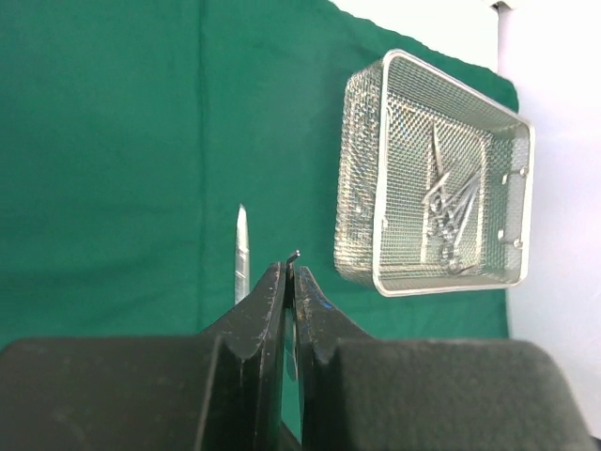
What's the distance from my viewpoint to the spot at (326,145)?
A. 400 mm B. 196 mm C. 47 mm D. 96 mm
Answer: A.
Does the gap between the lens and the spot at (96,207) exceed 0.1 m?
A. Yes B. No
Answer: A.
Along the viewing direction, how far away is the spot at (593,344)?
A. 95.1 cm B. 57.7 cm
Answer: B.
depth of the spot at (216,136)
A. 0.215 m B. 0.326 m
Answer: B.
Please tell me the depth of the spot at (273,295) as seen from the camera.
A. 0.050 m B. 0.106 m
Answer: B.
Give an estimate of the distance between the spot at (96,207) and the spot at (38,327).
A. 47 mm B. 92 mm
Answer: B.
